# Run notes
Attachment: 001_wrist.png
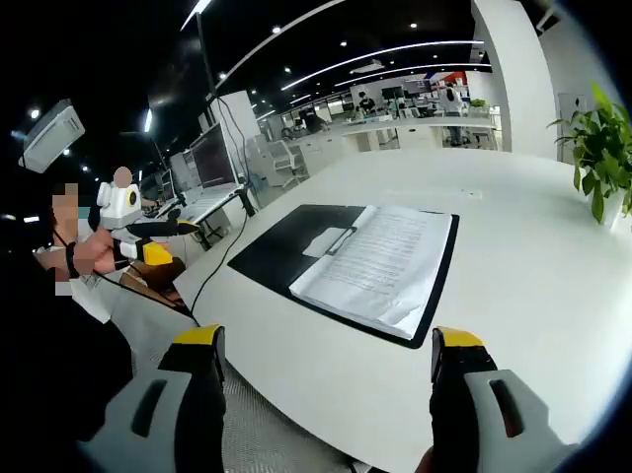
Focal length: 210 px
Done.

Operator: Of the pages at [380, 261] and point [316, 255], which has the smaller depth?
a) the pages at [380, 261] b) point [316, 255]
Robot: a)
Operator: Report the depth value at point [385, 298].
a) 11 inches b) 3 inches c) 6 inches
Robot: a)
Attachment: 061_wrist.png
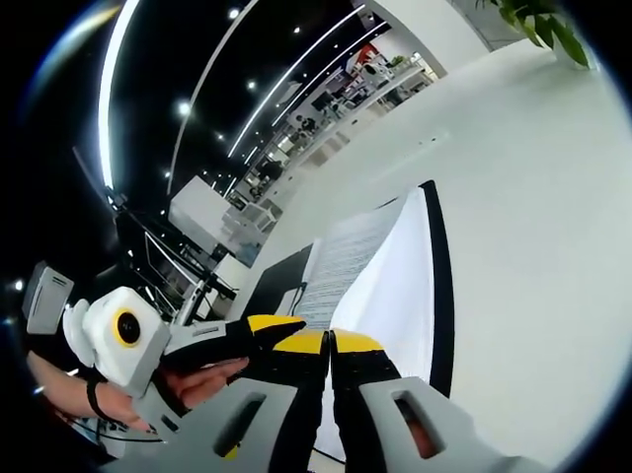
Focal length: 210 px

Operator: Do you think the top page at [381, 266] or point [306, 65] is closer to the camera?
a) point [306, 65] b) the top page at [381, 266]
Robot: b)
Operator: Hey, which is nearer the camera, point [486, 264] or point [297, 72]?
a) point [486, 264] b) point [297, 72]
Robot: a)
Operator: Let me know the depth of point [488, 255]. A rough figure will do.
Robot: 5 inches
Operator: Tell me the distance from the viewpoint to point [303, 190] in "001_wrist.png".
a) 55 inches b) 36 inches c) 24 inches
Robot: b)
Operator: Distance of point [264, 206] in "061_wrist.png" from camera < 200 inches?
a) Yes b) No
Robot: a)
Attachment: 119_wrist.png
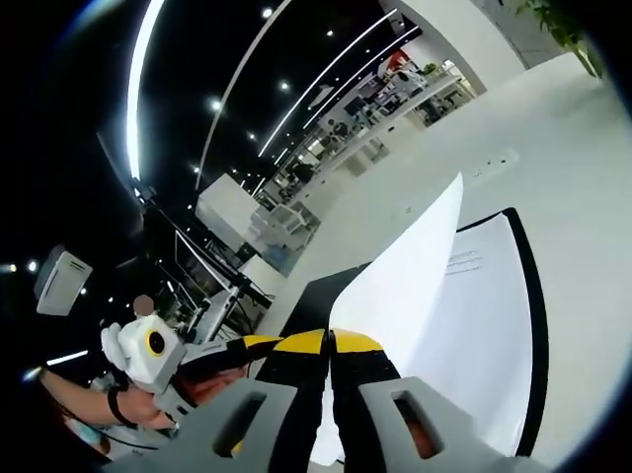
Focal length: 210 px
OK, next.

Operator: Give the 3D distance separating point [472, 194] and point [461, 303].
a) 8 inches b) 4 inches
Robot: a)
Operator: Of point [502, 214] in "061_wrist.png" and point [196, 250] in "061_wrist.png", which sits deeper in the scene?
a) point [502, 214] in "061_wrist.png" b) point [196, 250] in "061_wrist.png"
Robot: b)
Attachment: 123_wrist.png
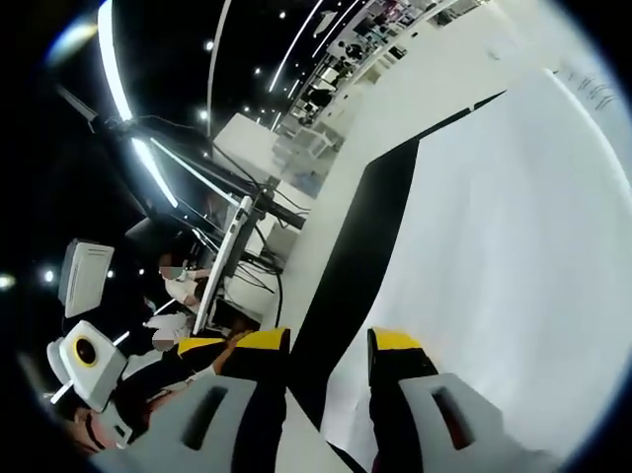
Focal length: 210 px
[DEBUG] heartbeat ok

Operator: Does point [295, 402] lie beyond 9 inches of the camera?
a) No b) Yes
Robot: a)
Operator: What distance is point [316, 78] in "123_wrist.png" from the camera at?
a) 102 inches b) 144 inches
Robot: b)
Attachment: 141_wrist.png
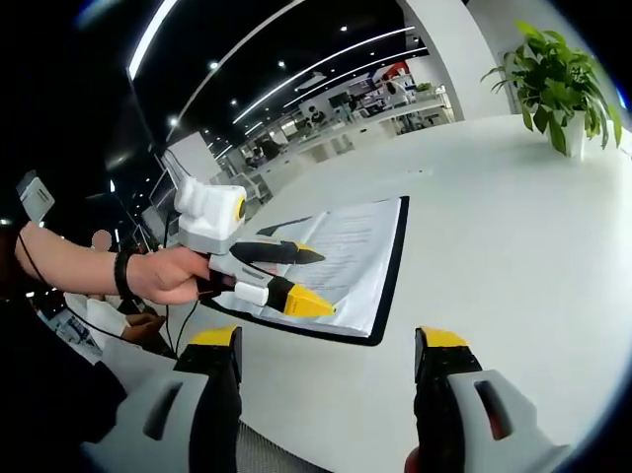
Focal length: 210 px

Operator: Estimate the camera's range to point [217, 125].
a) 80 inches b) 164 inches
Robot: b)
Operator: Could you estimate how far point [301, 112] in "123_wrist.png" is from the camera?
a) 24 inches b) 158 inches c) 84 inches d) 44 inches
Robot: b)
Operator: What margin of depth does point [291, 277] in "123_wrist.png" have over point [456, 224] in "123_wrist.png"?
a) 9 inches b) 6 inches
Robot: a)
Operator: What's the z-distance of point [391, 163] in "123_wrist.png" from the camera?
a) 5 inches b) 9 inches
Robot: b)
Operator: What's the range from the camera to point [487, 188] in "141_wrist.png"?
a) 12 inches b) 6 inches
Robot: a)
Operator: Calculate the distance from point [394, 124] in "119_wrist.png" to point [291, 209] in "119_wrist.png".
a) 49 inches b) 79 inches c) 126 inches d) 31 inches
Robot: b)
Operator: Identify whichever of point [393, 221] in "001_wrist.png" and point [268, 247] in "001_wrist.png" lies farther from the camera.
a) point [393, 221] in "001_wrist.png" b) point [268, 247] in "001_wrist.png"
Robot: b)
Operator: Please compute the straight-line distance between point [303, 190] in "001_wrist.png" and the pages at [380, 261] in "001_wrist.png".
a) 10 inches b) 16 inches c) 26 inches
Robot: c)
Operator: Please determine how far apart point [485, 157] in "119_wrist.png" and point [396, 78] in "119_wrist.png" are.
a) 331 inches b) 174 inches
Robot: b)
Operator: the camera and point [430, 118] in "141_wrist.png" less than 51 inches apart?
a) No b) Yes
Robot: a)
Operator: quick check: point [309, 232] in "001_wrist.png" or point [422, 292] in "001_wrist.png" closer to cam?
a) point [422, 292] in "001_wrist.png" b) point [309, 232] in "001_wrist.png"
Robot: a)
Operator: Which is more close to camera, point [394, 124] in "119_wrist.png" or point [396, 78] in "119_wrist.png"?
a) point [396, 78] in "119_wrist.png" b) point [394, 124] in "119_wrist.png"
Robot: b)
